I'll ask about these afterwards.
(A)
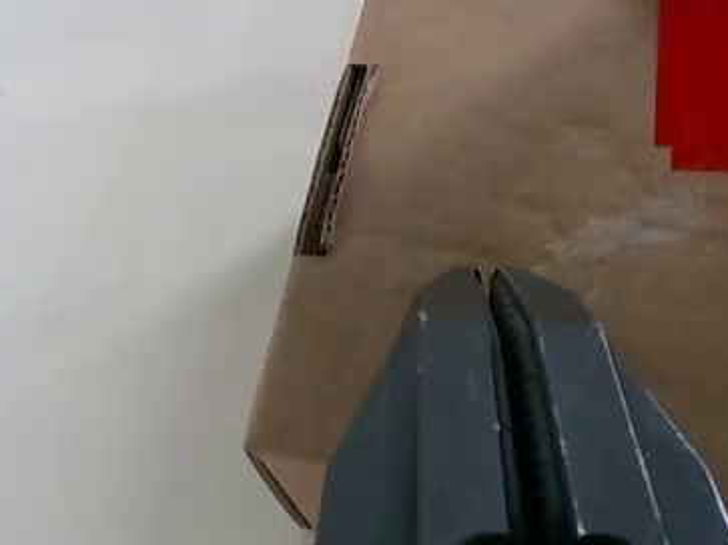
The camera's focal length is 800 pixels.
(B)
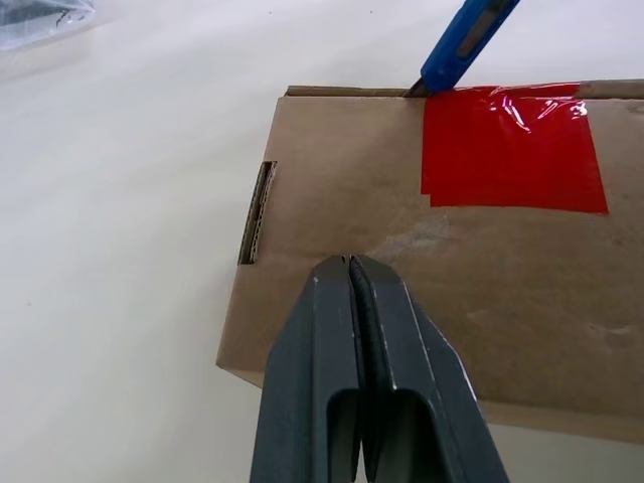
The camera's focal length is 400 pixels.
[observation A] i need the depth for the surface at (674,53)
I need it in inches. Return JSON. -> {"value_in": 4.6}
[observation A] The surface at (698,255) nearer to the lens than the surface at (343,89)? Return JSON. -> {"value": true}
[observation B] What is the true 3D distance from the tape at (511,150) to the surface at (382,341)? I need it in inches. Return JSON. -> {"value_in": 3.1}
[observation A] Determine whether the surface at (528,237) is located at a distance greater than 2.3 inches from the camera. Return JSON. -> {"value": true}
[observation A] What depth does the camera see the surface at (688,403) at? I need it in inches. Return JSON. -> {"value_in": 3.6}
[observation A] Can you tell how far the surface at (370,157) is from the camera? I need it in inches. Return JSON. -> {"value_in": 4.6}
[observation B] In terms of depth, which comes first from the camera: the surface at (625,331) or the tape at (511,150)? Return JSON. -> {"value": "surface at (625,331)"}
